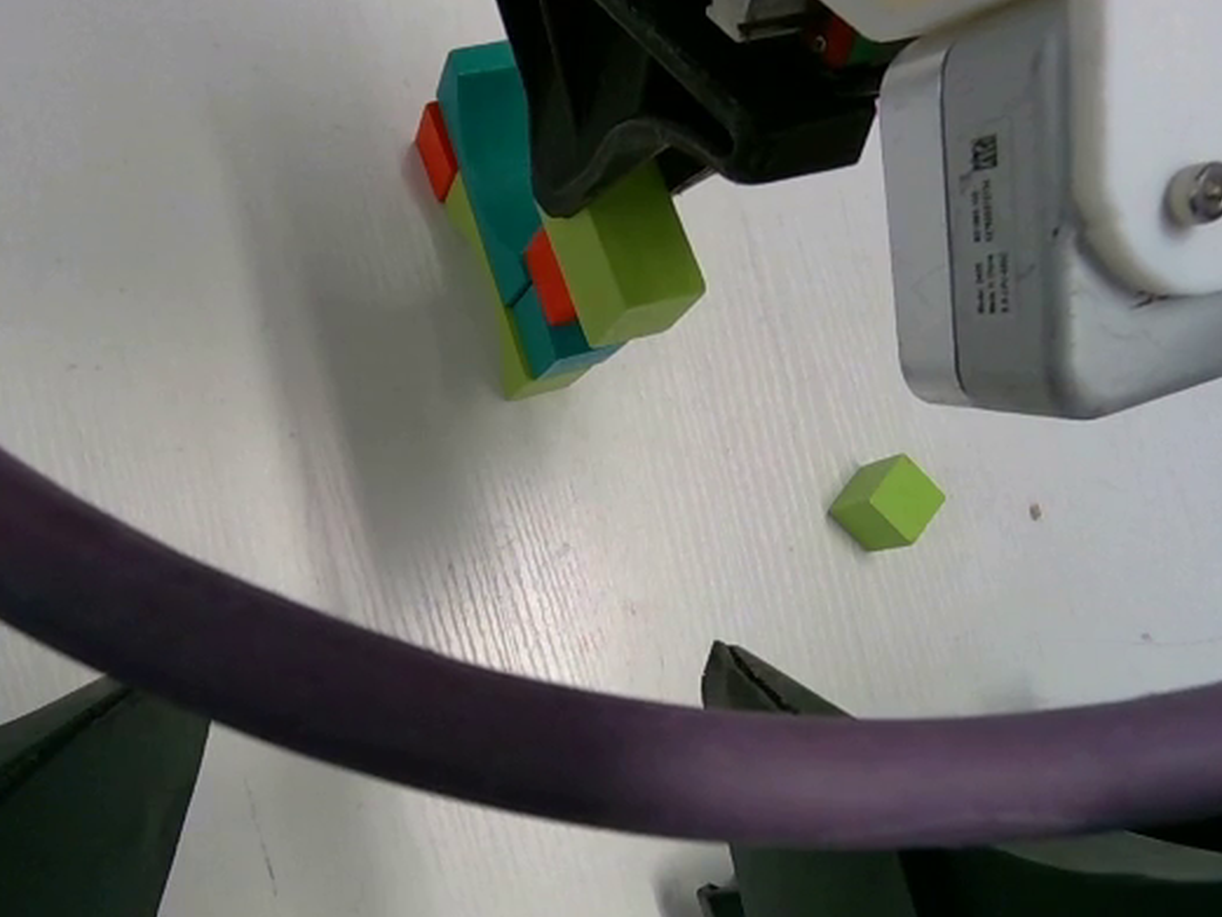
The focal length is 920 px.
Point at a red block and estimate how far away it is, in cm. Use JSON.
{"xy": [435, 146], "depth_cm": 30.6}
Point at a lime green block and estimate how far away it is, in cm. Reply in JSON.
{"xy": [632, 275], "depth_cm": 22.9}
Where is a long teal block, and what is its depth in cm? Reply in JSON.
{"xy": [559, 350], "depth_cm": 28.0}
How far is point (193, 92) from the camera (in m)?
0.308
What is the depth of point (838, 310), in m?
0.359
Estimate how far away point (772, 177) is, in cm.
13.8
